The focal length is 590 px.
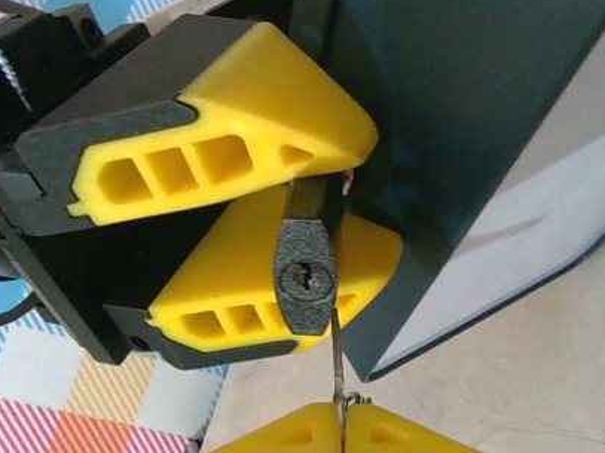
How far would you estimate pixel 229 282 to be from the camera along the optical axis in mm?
144

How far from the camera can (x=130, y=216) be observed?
0.428 feet

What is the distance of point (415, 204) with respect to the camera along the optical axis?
0.442 feet

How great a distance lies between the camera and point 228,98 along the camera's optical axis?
0.115m

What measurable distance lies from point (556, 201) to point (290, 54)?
78mm

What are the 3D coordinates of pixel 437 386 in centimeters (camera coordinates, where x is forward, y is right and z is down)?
(32.3, 7.6, 9.0)

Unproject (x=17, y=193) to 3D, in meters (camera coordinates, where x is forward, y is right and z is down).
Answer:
(0.131, -0.062, -0.007)

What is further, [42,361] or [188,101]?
[42,361]

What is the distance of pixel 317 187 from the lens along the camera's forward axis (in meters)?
0.121

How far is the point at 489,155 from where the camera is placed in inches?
4.33

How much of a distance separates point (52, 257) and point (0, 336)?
630 millimetres

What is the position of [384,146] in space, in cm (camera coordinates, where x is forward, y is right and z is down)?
(13.5, 1.9, -1.9)

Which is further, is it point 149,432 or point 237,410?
point 149,432

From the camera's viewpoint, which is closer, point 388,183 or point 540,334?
point 388,183

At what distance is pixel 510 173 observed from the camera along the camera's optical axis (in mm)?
111

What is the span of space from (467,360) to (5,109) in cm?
24.9

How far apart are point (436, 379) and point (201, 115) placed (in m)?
0.256

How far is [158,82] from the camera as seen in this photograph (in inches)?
4.78

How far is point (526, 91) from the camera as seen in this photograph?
0.317 feet

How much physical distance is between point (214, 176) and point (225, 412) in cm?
59.6

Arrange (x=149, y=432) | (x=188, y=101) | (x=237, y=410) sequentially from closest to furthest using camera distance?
(x=188, y=101) → (x=237, y=410) → (x=149, y=432)

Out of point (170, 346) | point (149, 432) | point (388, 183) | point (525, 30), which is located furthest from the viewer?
point (149, 432)

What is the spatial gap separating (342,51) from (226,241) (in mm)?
55
